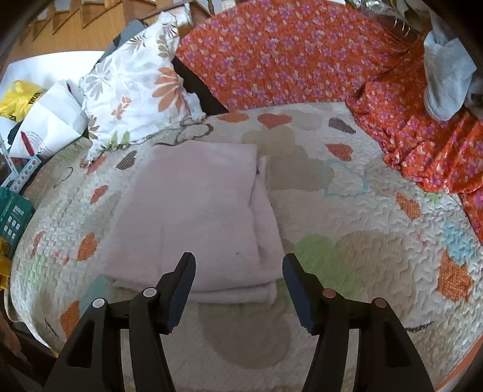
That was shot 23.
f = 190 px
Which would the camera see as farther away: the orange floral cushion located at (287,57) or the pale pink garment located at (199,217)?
orange floral cushion
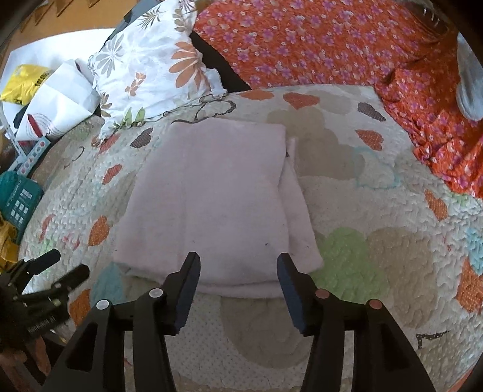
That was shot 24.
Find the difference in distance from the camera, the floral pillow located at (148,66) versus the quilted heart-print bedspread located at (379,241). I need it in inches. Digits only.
8.3
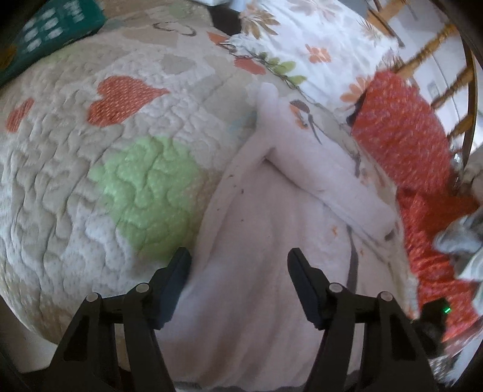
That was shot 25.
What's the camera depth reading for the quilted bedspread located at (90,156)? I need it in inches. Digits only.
4.0
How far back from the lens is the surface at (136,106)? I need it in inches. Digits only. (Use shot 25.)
5.6
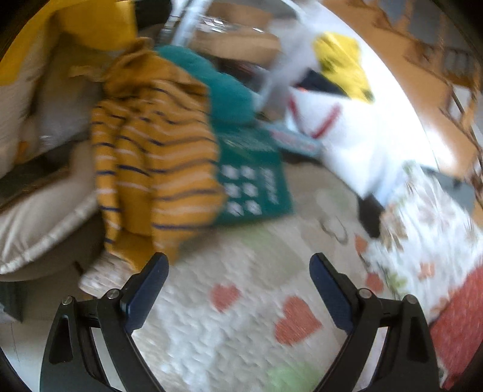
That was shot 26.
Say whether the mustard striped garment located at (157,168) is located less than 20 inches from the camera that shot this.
Yep
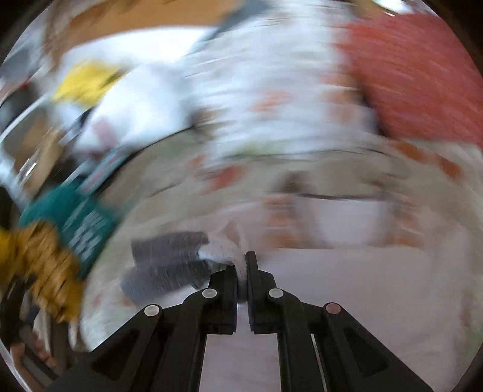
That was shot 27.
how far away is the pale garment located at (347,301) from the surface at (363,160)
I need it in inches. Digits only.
10.6
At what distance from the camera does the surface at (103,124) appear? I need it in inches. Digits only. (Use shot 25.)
4.6
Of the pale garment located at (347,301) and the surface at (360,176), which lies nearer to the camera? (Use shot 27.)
pale garment located at (347,301)
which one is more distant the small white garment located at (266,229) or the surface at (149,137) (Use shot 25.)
small white garment located at (266,229)
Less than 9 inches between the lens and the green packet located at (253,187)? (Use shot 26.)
Nope
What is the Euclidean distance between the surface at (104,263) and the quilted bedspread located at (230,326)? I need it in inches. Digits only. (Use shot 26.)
7.1
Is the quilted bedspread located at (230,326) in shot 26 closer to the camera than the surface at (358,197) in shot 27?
Yep
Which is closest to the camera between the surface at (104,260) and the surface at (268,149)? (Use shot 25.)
surface at (104,260)
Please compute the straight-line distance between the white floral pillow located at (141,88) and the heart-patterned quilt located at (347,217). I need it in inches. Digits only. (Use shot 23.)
22.4
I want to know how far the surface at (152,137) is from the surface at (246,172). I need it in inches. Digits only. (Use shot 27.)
16.4
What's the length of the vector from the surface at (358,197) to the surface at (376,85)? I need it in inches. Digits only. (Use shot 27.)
11.9
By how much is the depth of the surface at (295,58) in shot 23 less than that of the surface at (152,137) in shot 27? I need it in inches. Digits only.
7.9
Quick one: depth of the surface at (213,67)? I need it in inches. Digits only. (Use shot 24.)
17.6
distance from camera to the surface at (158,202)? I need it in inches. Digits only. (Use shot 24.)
7.6
